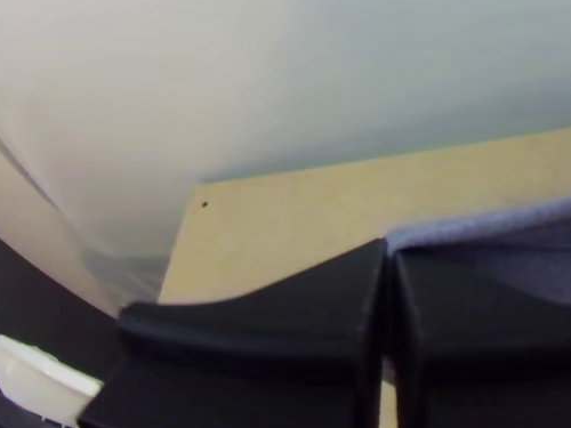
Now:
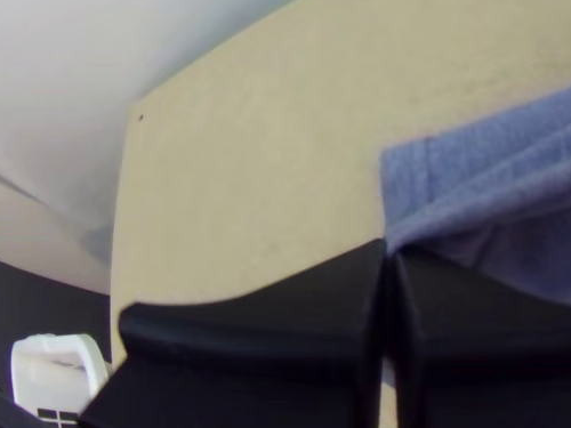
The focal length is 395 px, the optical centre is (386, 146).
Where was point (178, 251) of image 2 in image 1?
hidden
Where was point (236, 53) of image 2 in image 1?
[329, 188]
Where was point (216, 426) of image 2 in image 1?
on the gripper
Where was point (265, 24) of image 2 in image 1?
[362, 170]
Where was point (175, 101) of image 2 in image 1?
[254, 207]
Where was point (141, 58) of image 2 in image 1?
[225, 149]
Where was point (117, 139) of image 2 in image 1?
[171, 202]
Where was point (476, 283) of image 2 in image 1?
on the gripper
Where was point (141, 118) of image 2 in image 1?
[210, 203]
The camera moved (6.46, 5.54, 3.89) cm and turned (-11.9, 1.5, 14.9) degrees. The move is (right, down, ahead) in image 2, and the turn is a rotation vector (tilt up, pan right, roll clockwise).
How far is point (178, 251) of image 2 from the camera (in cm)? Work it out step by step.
In image 1: hidden, so can't triangulate
Depth ≈ 23.3 cm
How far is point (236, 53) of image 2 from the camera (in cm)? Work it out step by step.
In image 1: (329, 188)
Lens distortion: too large to triangulate
Depth ≈ 29.6 cm
